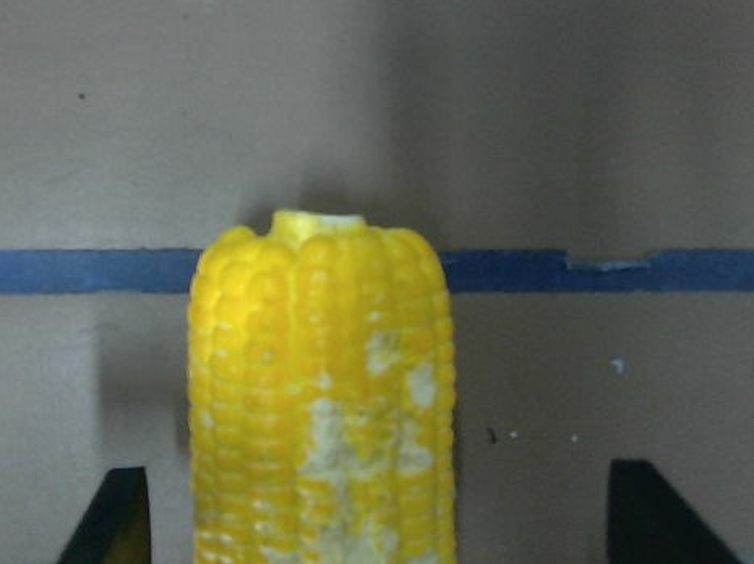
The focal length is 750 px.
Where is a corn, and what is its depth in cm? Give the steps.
Position in the image: (321, 339)
Opposite edges: (190, 406), (453, 404)
Size in the image = √((453 − 190)² + (406 − 404)²) = 263 px
Real size ≈ 4.9 cm
Distance = focal length × real size / size in the image = 750 × 4.9 / 263 = 14.0 cm
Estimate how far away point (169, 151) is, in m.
0.17
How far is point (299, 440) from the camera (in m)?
0.13
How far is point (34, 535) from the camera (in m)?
0.17
